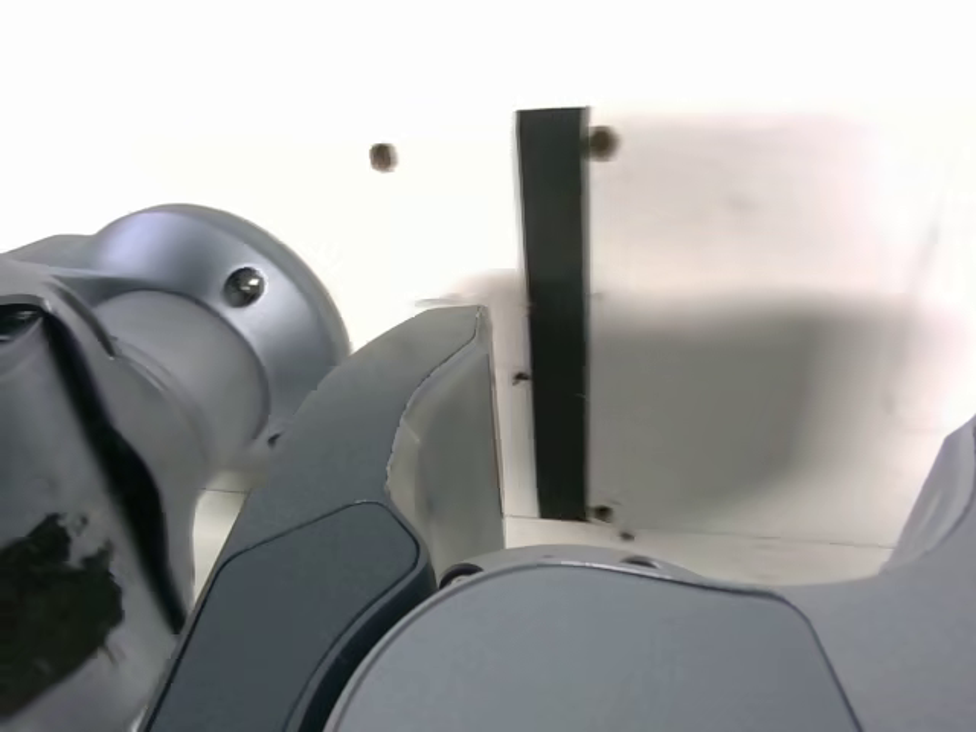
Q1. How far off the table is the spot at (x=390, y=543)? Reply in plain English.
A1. It's 13.0 centimeters up.

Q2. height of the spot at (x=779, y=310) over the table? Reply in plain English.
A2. It's 0.0 centimeters up.

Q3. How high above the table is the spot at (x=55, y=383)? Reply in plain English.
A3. It's 9.1 centimeters up.

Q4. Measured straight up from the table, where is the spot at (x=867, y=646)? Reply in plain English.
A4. It's 13.9 centimeters up.

